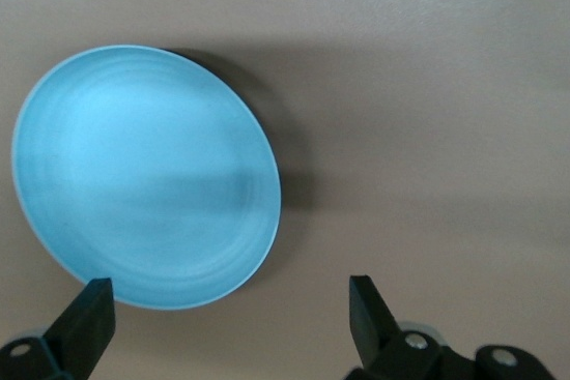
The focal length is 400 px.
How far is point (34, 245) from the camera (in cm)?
34.6
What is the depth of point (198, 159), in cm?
29.0
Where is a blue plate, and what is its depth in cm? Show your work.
Position in the image: (143, 175)
Edges: (21, 110), (272, 243)
Apparent size = √((272 − 21)² + (243 − 110)²) = 284 px
Actual size ≈ 20.3 cm
Distance = focal length × actual size ÷ apparent size = 400 × 20.3 ÷ 284 = 28.6 cm
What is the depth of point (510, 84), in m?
0.243
